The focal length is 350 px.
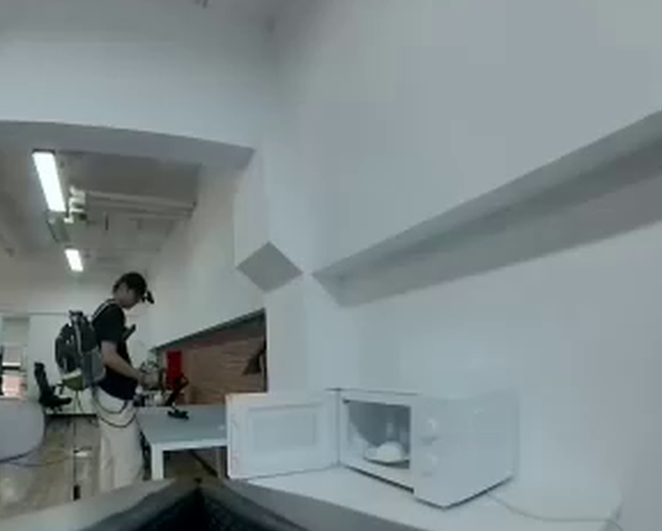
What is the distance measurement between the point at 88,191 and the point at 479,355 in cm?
357.3

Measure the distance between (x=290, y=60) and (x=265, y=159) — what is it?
646mm

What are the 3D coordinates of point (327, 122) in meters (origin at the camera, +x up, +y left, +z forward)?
(0.606, -0.006, 1.487)

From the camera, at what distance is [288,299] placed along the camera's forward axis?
1627 millimetres

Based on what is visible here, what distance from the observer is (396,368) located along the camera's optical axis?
1.291 metres

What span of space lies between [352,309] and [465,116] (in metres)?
0.871

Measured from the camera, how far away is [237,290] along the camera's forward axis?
7.745ft

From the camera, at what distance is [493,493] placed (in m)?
0.771

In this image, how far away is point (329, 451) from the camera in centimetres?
101.6

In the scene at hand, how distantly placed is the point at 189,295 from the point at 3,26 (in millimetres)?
2894

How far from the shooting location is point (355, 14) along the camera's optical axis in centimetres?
134.5

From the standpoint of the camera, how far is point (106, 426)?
1.524 meters

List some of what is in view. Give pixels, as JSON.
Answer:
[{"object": "microwave", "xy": [396, 437]}]

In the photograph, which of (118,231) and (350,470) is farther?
(118,231)

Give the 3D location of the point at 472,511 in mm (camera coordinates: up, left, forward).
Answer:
(-512, -344, 675)

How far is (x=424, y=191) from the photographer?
1063mm

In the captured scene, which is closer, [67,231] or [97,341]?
[97,341]

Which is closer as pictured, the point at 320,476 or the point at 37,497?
the point at 320,476
